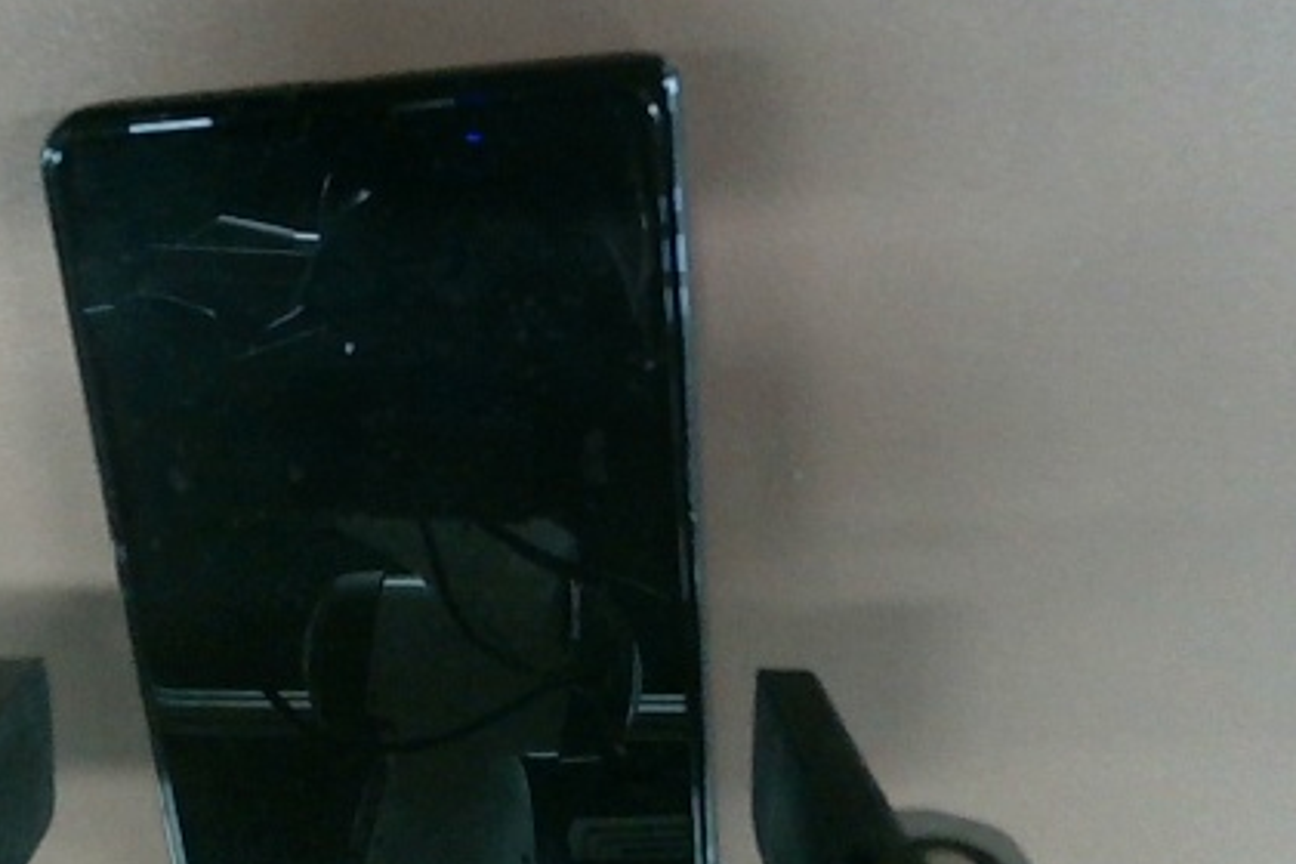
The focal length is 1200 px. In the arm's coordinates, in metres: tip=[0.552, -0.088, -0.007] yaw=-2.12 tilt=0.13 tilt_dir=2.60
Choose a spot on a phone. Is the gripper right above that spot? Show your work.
Phone: at (378, 445)
Where the gripper would land: (413, 695)
Error right in the image ≈ -0.002 m
Error up in the image ≈ 0.045 m
Image right, in the arm's axes = (cos(yaw), sin(yaw)) = (cos(-2.12), sin(-2.12)) = (-0.522, -0.853)
Image up, in the arm's axes = (-sin(yaw), cos(yaw)) = (0.853, -0.522)
Move = error right · image right + error up · image up = -0.002 · (-0.522, -0.853) + 0.045 · (0.853, -0.522) = (0.039, -0.022) m
Target = tip + move = (0.552, -0.088) + (0.039, -0.022) = (0.591, -0.110) m
Length of the move = √(0.039² + (-0.022)²) = 0.045 m
Lined up (within 0.02 m)? 0.045 ≥ 0.02, so no
